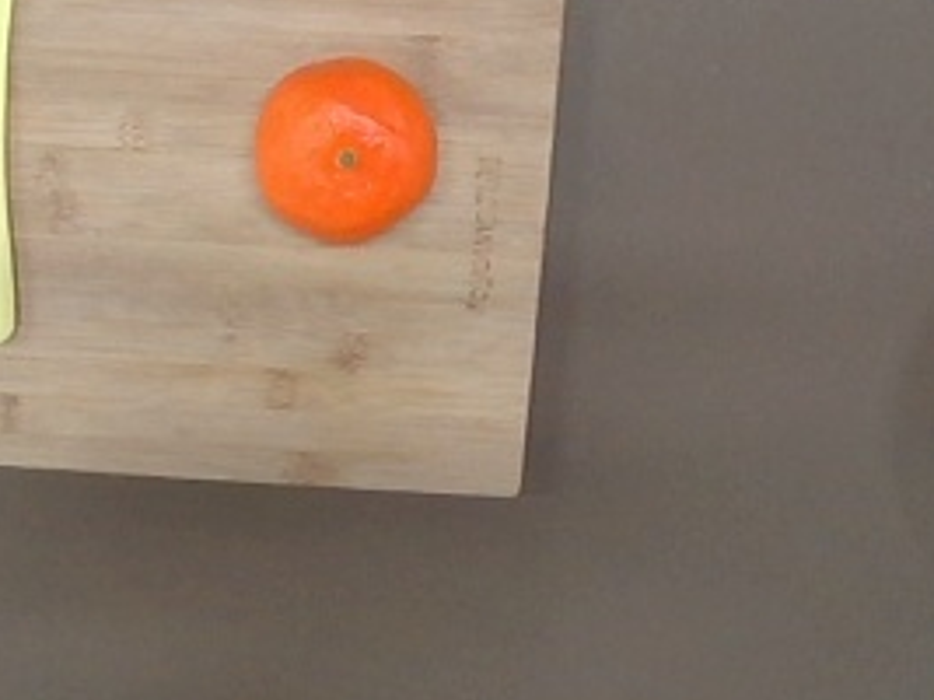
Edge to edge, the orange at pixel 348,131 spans 7.0 cm.
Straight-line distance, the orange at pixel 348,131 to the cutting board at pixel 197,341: 13.5 cm.
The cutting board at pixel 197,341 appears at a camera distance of 60.5 cm.
